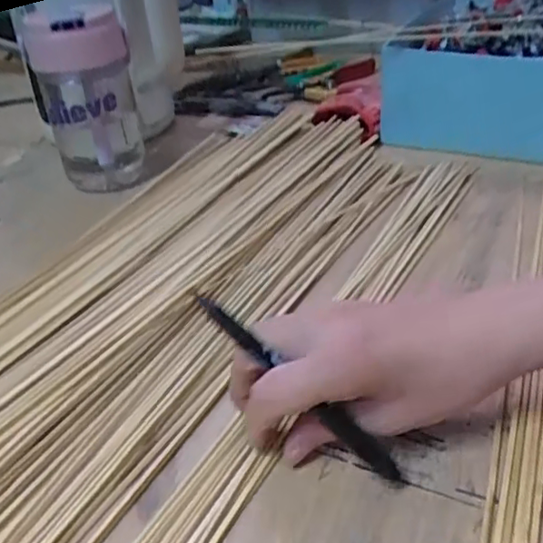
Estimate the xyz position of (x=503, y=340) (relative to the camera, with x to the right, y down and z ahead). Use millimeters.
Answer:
(109, 33, 282)

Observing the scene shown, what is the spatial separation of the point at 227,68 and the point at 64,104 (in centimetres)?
31.1

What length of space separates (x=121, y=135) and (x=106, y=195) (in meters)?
0.06

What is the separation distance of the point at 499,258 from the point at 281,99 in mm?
411

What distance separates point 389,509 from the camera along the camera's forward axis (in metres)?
0.28

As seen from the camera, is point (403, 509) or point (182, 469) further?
point (182, 469)

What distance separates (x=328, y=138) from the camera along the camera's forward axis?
0.59 metres

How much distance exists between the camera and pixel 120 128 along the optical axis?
58.8cm

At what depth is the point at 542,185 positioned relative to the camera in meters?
0.53

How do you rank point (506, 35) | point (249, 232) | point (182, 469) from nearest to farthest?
point (182, 469) < point (249, 232) < point (506, 35)

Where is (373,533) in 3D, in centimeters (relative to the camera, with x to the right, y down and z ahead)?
(4.7, 12.0, 27.5)

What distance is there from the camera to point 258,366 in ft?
0.97

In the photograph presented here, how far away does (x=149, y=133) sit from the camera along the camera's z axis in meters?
0.71

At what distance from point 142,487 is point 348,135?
0.39 metres

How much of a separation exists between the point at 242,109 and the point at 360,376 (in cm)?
51.9

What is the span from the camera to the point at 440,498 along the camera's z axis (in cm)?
28.7

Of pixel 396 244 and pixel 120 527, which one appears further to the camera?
pixel 396 244

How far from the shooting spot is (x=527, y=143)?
2.312ft

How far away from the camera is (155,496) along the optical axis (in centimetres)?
30.1

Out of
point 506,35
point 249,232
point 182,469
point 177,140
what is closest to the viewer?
point 182,469

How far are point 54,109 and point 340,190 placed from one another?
0.881ft

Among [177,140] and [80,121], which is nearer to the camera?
[80,121]

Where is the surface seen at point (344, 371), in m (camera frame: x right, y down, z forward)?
(0.033, 0.045, 0.272)
